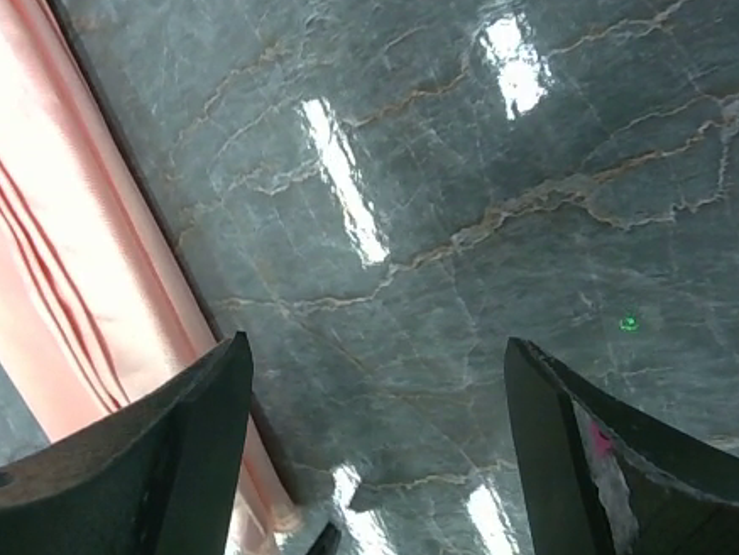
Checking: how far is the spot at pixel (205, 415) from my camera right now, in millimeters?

Roughly 113 mm

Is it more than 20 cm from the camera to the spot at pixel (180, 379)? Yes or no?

No

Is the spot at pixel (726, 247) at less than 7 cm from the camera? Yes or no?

No

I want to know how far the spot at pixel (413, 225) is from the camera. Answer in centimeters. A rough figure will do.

Roughly 17 cm

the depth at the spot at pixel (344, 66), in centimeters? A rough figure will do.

Roughly 16 cm

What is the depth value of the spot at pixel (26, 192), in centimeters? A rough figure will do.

Roughly 26 cm

